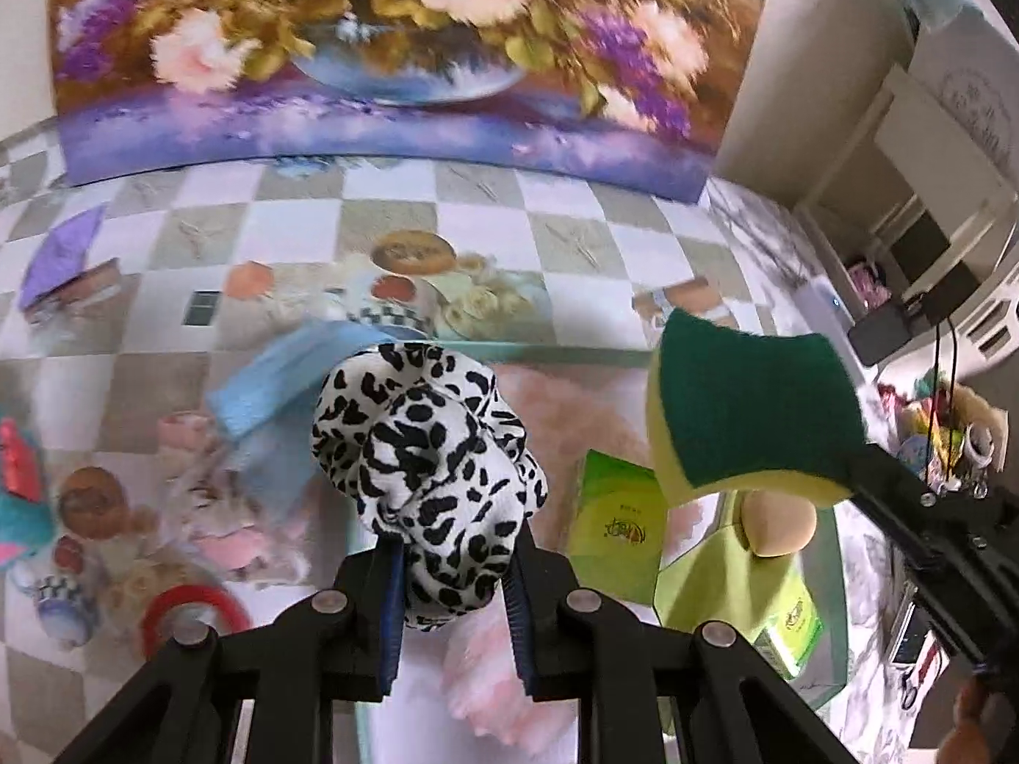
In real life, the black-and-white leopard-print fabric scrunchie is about 6.6 centimetres long.
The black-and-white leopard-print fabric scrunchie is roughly 4.4 centimetres across.
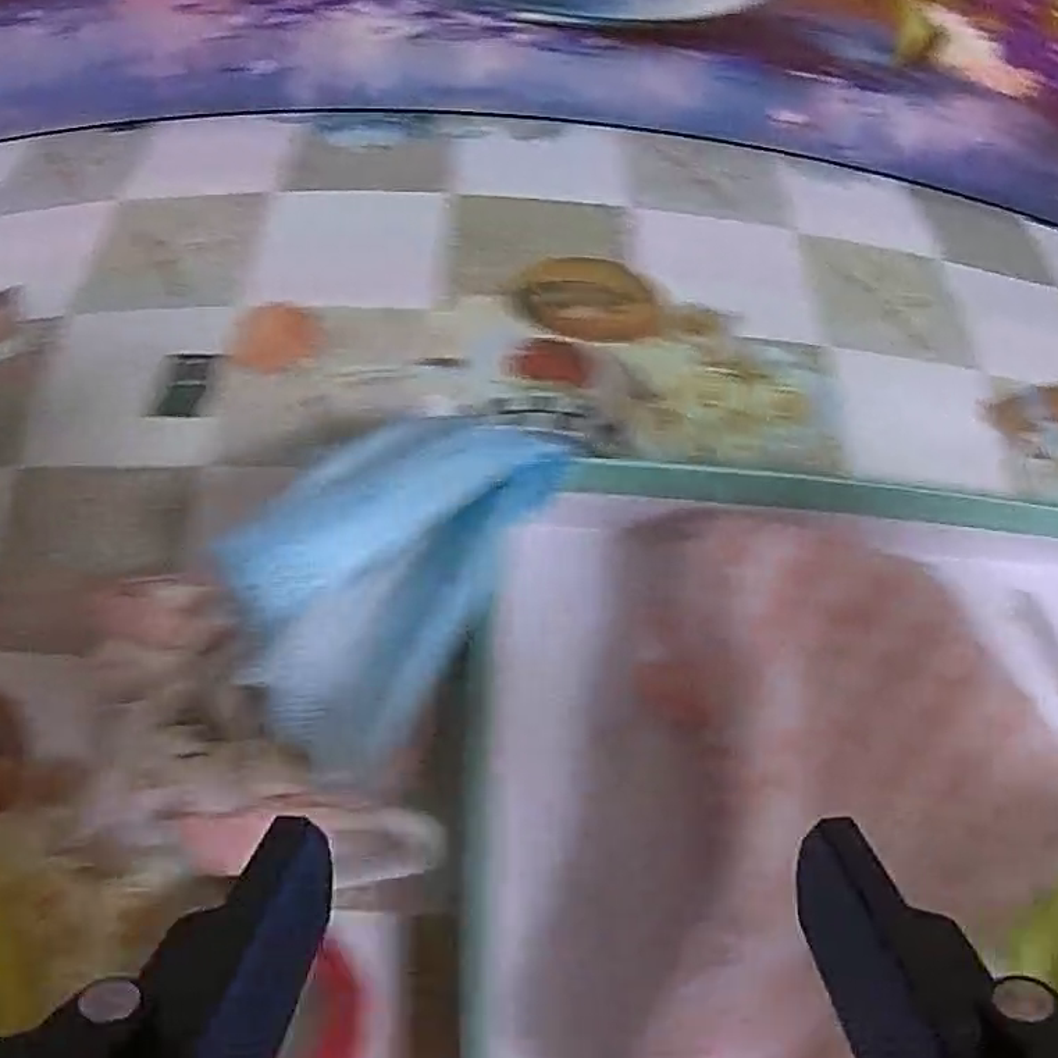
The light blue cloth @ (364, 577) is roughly 4.8 centimetres across.
